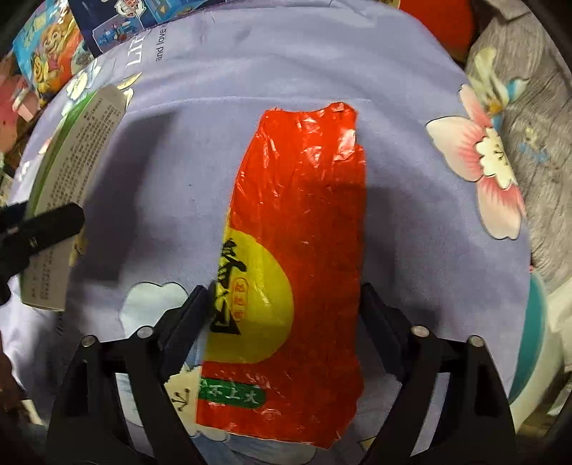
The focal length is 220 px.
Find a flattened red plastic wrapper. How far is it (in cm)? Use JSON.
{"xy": [304, 250], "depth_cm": 11.2}
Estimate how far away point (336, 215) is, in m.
0.117
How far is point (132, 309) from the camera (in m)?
0.115
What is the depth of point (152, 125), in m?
0.167
